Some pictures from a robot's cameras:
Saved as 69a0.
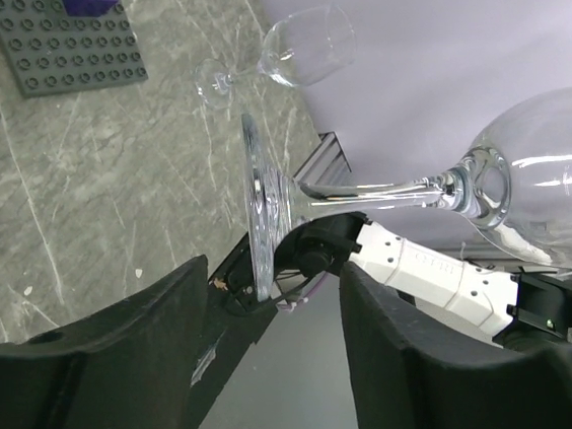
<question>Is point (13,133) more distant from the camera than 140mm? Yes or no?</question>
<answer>Yes.</answer>
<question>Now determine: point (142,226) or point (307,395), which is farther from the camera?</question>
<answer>Point (307,395) sits farther back.</answer>
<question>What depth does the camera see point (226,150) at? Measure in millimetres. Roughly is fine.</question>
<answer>543mm or so.</answer>
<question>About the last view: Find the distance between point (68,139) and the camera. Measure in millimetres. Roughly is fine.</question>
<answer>379mm, roughly.</answer>
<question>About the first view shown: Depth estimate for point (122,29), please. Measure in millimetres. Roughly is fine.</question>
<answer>It's roughly 411mm from the lens.</answer>
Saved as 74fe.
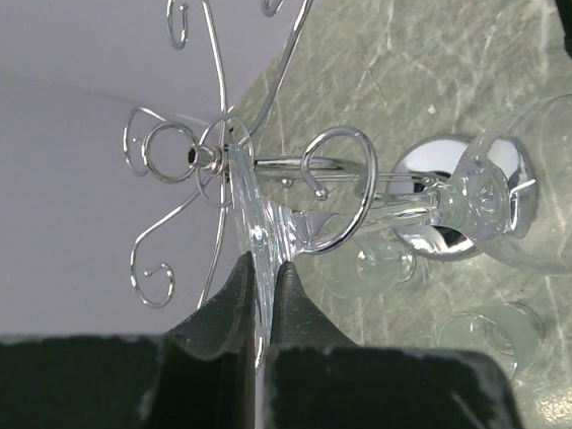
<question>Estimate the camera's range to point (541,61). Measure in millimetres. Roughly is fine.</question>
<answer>About 402mm from the camera.</answer>
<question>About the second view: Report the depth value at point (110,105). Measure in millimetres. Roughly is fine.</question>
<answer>About 668mm from the camera.</answer>
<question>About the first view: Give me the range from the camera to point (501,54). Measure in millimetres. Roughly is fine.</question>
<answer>The camera is 558mm from point (501,54).</answer>
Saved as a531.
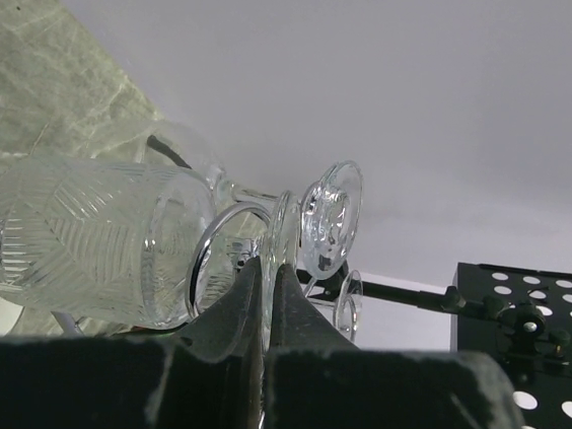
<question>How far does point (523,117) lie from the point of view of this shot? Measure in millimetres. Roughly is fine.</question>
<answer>Close to 441mm.</answer>
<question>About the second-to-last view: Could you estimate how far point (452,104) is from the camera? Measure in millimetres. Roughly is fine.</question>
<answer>Approximately 466mm.</answer>
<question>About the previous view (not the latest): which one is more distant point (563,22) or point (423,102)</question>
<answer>Point (423,102), by depth.</answer>
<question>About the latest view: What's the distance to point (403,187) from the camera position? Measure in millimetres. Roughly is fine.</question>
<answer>Somewhere near 645mm.</answer>
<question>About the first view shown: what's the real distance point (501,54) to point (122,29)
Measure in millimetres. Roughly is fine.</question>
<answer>About 498mm apart.</answer>
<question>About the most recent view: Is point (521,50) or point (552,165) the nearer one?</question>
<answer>Point (521,50), it seems.</answer>
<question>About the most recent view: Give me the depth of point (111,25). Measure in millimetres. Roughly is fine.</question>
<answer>Depth: 440mm.</answer>
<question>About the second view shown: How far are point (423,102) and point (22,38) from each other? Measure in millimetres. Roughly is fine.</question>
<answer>Somewhere around 539mm.</answer>
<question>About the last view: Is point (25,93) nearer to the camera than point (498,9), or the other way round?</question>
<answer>The closer one is point (498,9).</answer>
